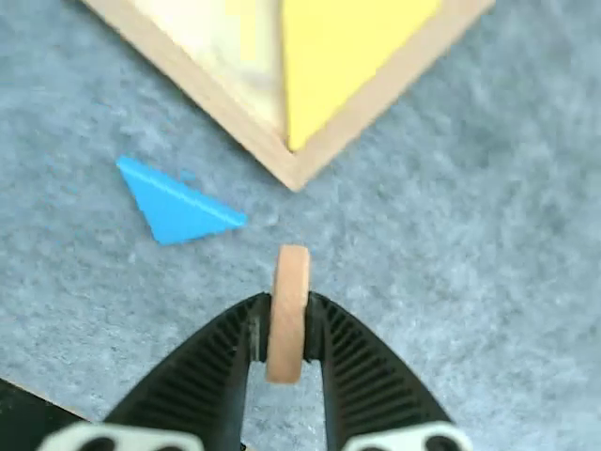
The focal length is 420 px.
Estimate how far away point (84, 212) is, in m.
0.159
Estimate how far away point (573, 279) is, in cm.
16.3
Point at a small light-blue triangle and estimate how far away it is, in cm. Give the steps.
Pixel: (180, 215)
Opposite edges: (156, 240), (184, 185)
Apparent size = sqrt((184 - 156)^2 + (240 - 185)^2) = 62 px
True size ≈ 2.3 cm
Depth = focal length * true size / apparent size = 420 * 2.3 / 62 = 15.6 cm
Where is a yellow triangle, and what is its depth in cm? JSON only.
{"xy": [339, 41], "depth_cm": 11.8}
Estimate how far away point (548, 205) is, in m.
0.149
